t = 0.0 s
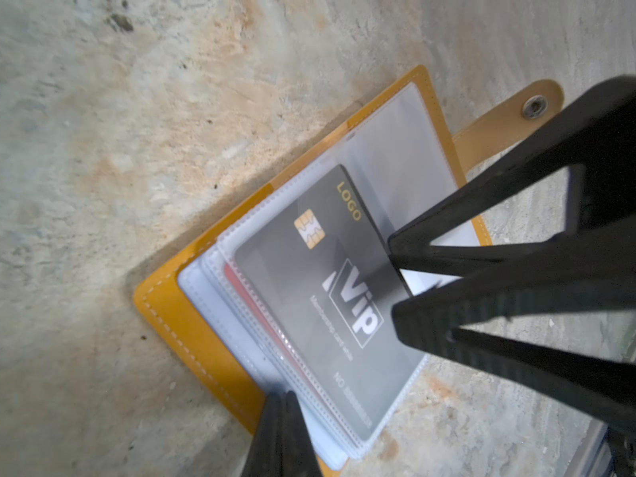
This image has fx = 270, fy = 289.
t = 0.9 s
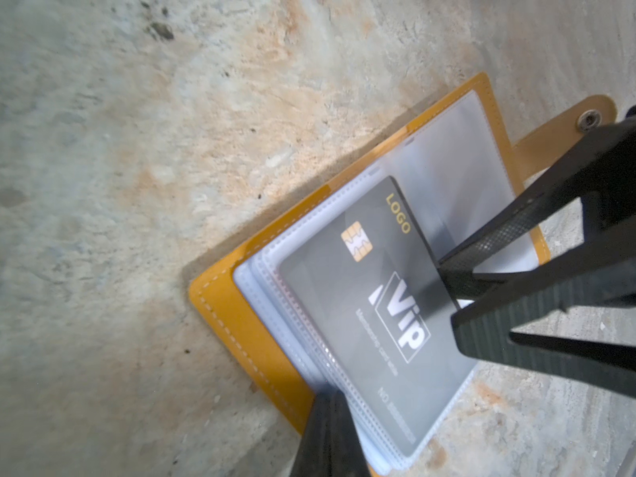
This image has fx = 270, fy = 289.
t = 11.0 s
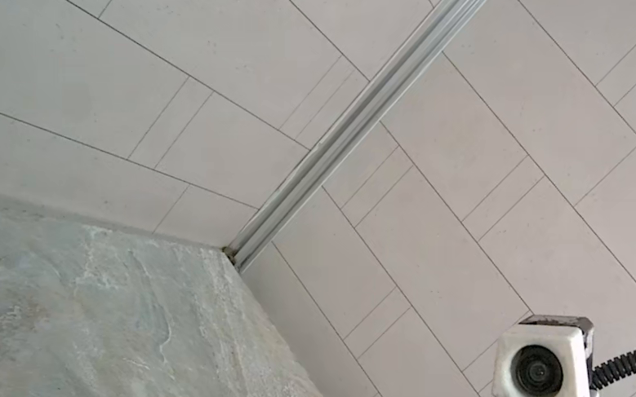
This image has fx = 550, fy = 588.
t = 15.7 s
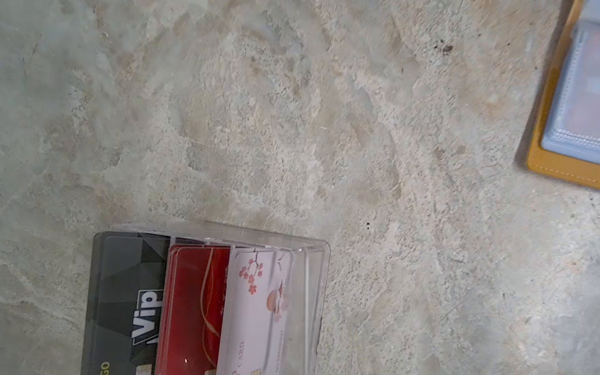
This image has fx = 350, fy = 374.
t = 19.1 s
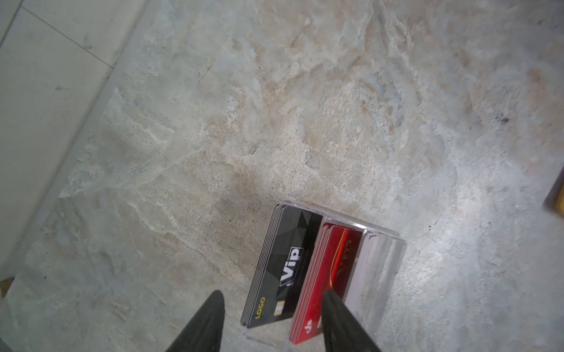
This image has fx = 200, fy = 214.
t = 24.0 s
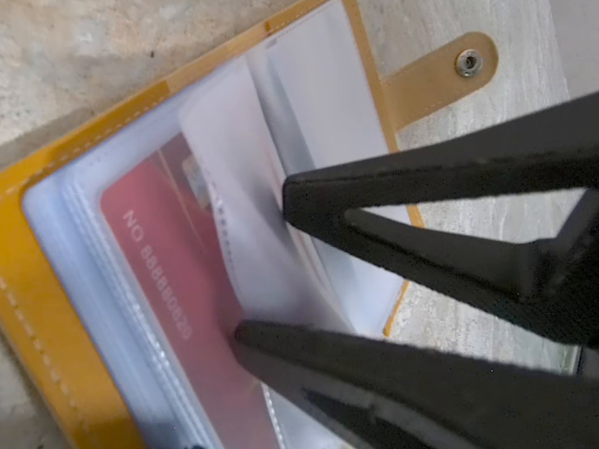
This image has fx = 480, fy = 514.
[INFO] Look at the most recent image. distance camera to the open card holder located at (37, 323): 7.4 cm
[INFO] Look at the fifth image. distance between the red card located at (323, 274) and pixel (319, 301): 2.1 cm
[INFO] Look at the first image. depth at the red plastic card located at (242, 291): 8.0 cm
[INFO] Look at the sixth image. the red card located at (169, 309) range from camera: 9.1 cm
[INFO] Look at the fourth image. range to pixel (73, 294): 26.7 cm
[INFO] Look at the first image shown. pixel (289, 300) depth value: 8.8 cm
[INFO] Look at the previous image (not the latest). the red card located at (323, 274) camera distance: 14.7 cm
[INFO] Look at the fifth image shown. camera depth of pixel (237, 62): 22.2 cm
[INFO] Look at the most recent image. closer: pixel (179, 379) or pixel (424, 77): pixel (179, 379)
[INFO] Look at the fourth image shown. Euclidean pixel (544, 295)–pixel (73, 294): 33.3 cm
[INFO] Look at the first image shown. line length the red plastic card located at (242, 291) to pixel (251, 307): 0.6 cm
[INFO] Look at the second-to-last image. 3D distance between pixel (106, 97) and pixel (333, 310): 32.7 cm
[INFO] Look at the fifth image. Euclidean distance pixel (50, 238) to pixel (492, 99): 51.8 cm
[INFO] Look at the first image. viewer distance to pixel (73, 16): 7.2 cm
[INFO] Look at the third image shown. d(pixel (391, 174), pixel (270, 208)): 20.5 cm
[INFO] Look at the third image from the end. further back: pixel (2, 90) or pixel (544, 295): pixel (2, 90)
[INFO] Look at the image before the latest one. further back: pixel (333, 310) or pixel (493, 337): pixel (493, 337)
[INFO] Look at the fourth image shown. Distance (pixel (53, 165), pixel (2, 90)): 7.2 cm
